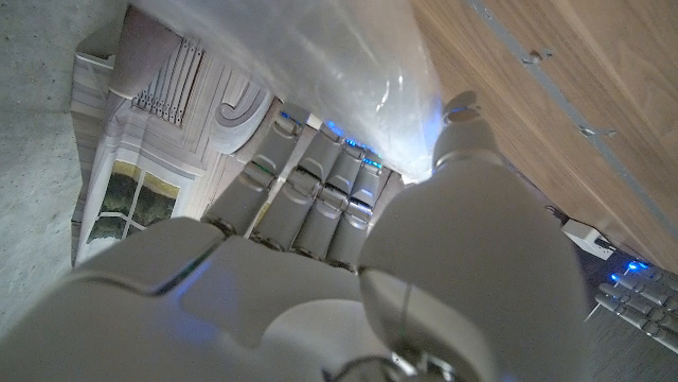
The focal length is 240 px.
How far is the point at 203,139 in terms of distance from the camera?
53.2 centimetres

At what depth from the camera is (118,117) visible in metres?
0.45

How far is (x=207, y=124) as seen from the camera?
52.4 cm

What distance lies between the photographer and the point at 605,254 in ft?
2.49

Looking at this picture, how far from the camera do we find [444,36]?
1.307ft

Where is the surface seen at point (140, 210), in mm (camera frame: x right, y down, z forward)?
(-473, 26, 555)

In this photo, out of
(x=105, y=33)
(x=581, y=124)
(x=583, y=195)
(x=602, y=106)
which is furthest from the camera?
(x=583, y=195)

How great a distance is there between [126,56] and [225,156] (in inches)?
9.04

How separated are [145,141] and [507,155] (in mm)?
898

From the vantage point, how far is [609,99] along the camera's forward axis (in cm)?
30.3

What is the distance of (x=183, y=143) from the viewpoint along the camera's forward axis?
20.75 inches

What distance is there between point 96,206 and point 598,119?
2.979ft

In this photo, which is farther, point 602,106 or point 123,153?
point 123,153

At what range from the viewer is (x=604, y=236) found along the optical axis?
729mm

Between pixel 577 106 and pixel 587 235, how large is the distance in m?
0.61

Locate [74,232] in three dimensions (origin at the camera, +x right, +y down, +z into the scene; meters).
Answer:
(-0.606, 0.072, 0.535)

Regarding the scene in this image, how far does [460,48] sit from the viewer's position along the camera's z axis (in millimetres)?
399

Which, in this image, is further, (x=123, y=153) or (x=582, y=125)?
(x=123, y=153)

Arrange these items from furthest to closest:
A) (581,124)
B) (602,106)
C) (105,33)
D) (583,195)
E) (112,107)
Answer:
(583,195)
(105,33)
(112,107)
(581,124)
(602,106)

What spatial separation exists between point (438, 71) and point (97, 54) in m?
0.72

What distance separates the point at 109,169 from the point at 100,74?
181 millimetres

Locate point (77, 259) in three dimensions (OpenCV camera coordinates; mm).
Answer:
(-584, 124, 521)

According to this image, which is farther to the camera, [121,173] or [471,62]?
[121,173]
